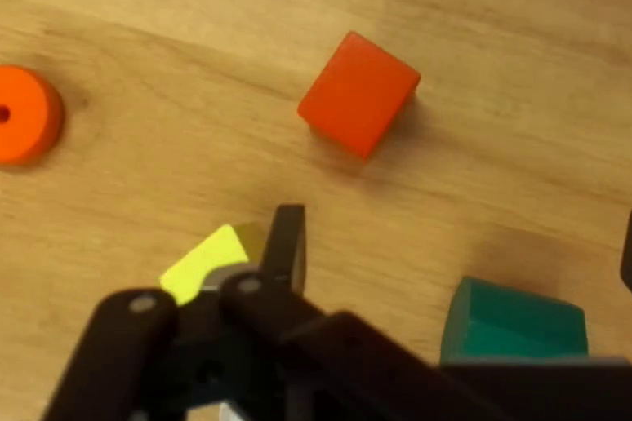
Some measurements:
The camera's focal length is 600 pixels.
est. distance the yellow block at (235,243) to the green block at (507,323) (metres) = 0.087
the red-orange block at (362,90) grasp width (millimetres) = 27
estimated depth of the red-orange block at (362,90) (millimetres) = 190
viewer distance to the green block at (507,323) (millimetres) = 182
